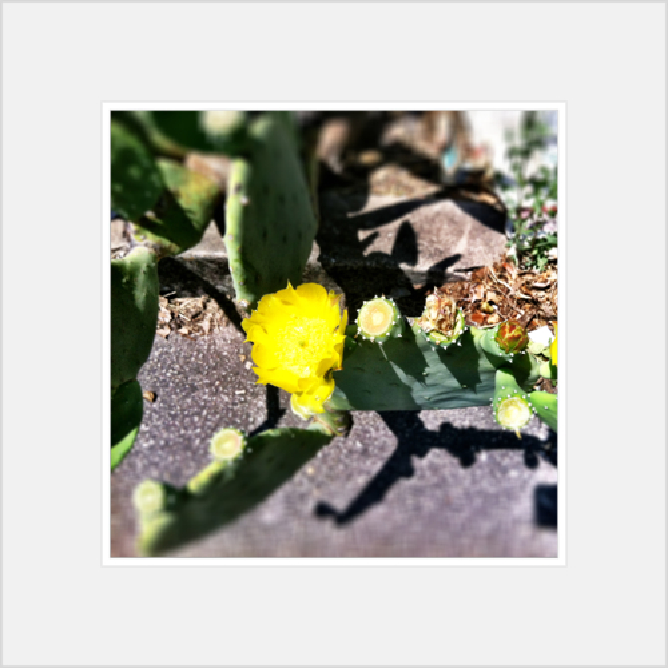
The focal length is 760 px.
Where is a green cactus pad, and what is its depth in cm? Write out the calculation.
Location: (420, 373)
Endpoints: (334, 376), (537, 370)
Size in the image = √((537 − 334)² + (376 − 370)²) = 203 px
Actual size ≈ 18.0 cm
Distance = focal length × actual size / size in the image = 760 × 18.0 / 203 = 67.4 cm
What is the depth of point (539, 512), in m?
0.659
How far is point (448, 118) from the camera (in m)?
0.612
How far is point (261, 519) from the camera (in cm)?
63.9
